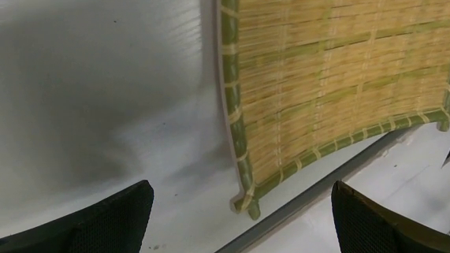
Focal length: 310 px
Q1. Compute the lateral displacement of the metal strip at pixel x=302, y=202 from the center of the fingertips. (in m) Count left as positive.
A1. -0.047

